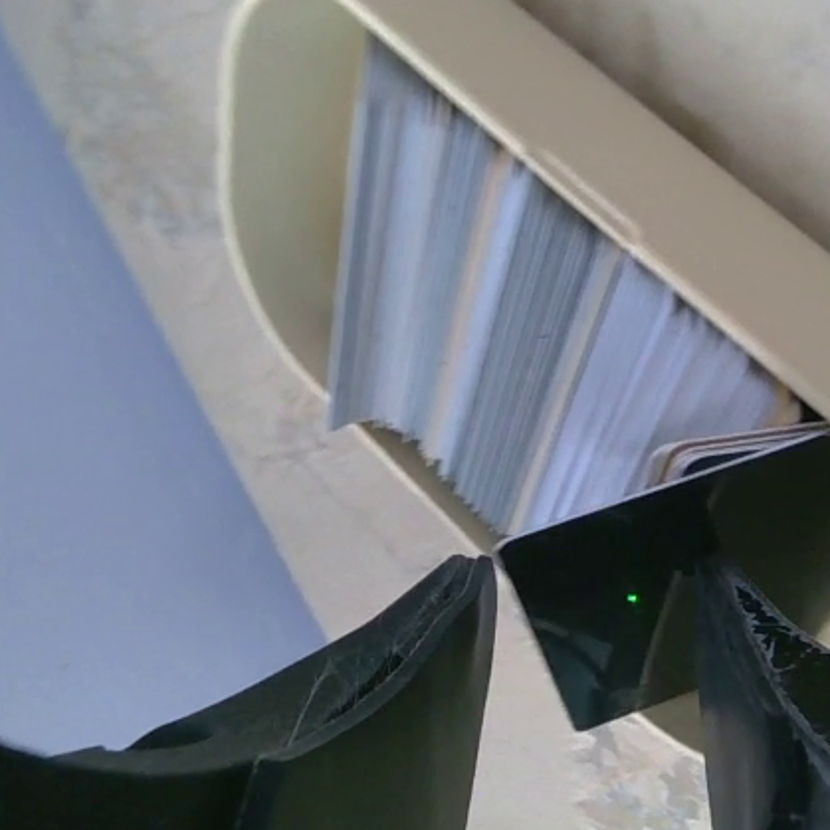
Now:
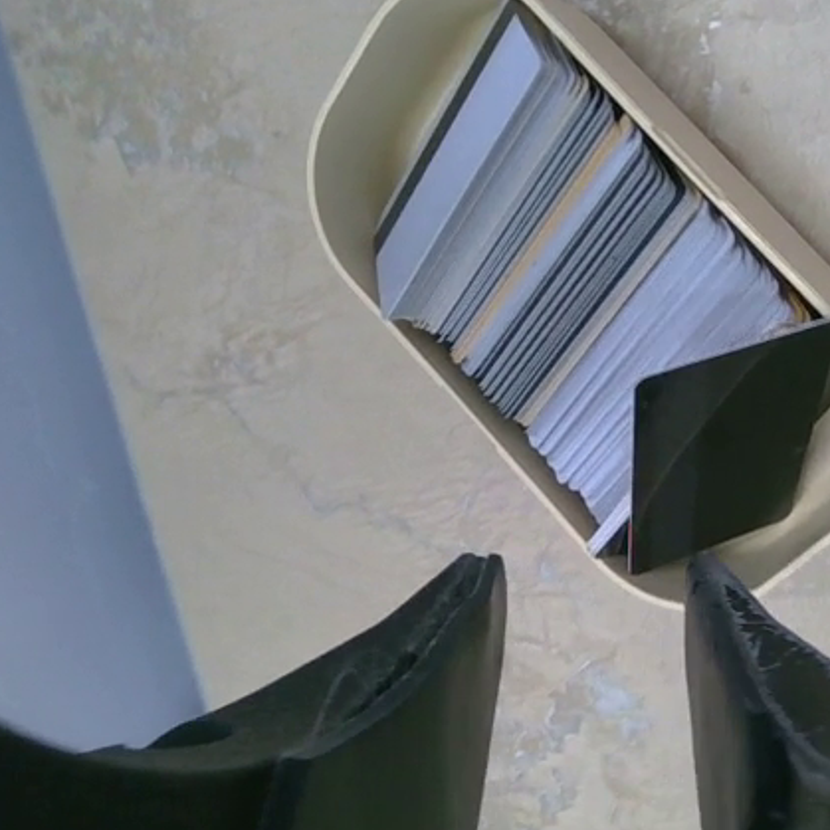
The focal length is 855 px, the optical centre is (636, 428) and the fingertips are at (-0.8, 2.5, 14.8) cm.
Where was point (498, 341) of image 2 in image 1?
[458, 440]
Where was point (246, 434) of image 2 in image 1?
[331, 497]
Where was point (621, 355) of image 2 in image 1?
[585, 455]
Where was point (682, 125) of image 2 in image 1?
[603, 122]
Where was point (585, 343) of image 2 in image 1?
[545, 440]
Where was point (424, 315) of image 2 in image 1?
[378, 414]
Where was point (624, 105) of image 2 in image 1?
[495, 130]
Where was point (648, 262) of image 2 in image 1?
[584, 334]
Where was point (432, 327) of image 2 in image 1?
[394, 425]
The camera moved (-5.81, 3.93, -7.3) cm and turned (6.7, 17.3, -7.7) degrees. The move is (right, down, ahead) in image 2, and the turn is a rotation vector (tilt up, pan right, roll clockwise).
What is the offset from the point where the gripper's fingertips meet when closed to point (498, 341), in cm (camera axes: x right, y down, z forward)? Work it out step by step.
Same point in image 1: (458, 440)
Lens distortion: small
Corrected for the turn = (458, 440) rotated by (-6.7, -17.3, 7.7) degrees = (152, 503)
Shift in x = 152 - 498 = -346 px
Pixels from centre = 152 - 636 = -484 px
Depth = (focal length · move right - pixels from centre · move ahead) / shift = (855 · (-5.81) - (-484) · (-7.3)) / (-346) = (-4967.55 - 3533.2) / (-346) = -8500.75 / (-346) = 24.6 cm
Right of the camera = (x - centre x) · depth / focal length = (498 - 636) · 24.6 / 855 = -4.0 cm
Down from the camera = (y - centre y) · depth / focal length = (341 - 428) · 24.6 / 855 = -2.5 cm
From the fingertips = (right, down, depth) - fingertips = (-4.0, -2.5, 24.6) - (-0.8, 2.5, 14.8) = (-3.2, -5.0, 9.8) cm
Between the fingers? no
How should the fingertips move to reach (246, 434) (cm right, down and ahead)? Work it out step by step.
Same point in image 1: (331, 497)
Lens distortion: small
Corrected for the turn = (331, 497) rotated by (-6.7, -17.3, 7.7) degrees = (-30, 552)
Shift in x = -30 - 246 = -276 px
Pixels from centre = -30 - 636 = -666 px
Depth = (focal length · move right - pixels from centre · move ahead) / shift = (855 · (-5.81) - (-666) · (-7.3)) / (-276) = (-4967.55 - 4861.8) / (-276) = -9829.35 / (-276) = 35.6 cm
Right of the camera ≈ -16.4 cm
Down from the camera ≈ 0.3 cm
From the fingertips = (right, down, depth) - fingertips = (-16.4, 0.3, 35.6) - (-0.8, 2.5, 14.8) = (-15.6, -2.2, 20.8) cm
Between the fingers? no
